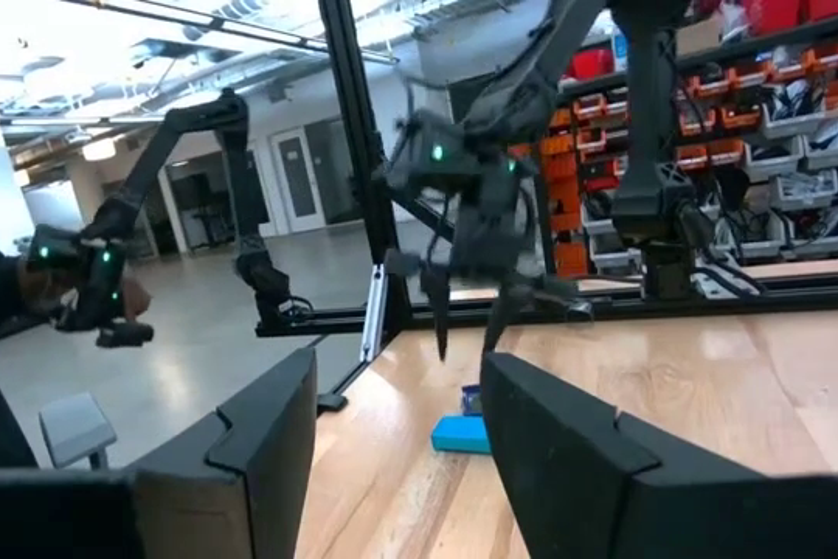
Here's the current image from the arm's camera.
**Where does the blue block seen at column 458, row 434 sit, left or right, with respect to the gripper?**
right

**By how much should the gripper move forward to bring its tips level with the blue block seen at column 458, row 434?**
approximately 26 cm

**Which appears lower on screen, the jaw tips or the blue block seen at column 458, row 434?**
the blue block seen at column 458, row 434

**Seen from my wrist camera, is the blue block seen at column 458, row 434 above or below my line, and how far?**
down: 22 cm

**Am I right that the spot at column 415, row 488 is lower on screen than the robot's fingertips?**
yes

